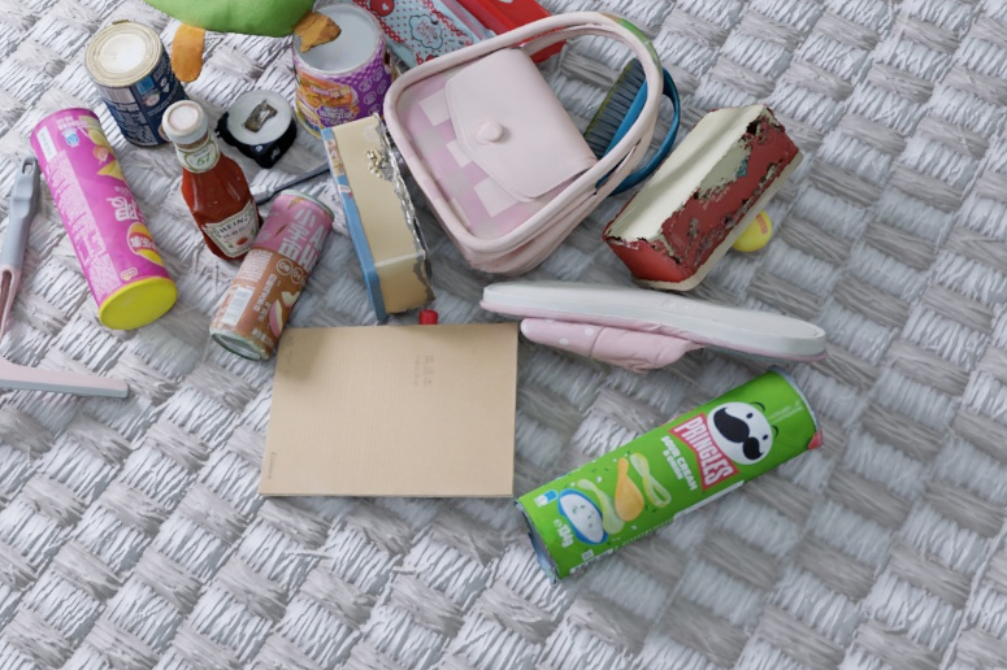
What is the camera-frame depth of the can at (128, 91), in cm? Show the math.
Edge pixels: (106, 26), (165, 142)
Physical size parallel to the image plane ≈ 12.3 cm
Apparent size = √((165 - 106)² + (142 - 26)²) = 130 px
Focal length ≈ 1190 px
Depth = focal length × physical size / apparent size = 1190 × 12.3 / 130 = 112.6 cm
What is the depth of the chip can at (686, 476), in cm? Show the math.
Edge pixels: (532, 544), (809, 404)
Physical size parallel to the image plane ≈ 24.0 cm
Apparent size = √((809 - 532)² + (544 - 404)²) = 310 px
Depth = focal length × physical size / apparent size = 1190 × 24.0 / 310 = 92.1 cm
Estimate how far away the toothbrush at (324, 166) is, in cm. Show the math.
Edge pixels: (256, 204), (390, 138)
Physical size parallel to the image plane ≈ 14.0 cm
Apparent size = √((390 - 256)² + (204 - 138)²) = 149 px
Depth = focal length × physical size / apparent size = 1190 × 14.0 / 149 = 111.8 cm
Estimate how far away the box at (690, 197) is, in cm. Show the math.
Edge pixels: (777, 118), (634, 279)
Physical size parallel to the image plane ≈ 18.2 cm
Apparent size = √((777 - 634)² + (279 - 118)²) = 215 px
Depth = focal length × physical size / apparent size = 1190 × 18.2 / 215 = 100.7 cm
